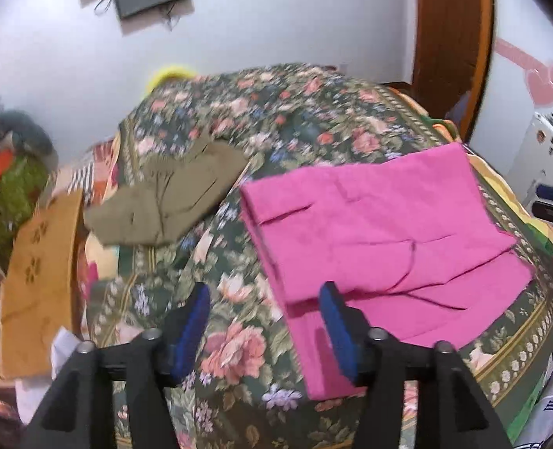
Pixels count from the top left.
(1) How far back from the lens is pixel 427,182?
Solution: 26.7cm
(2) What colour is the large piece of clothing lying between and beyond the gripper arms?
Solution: Bright pink
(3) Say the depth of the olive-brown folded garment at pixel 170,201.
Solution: 41.4cm
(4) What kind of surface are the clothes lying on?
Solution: They are lying on a dark fabric cover with a floral pattern.
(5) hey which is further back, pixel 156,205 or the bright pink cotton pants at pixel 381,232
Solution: pixel 156,205
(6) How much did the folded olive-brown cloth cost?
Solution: Can't tell from the photo
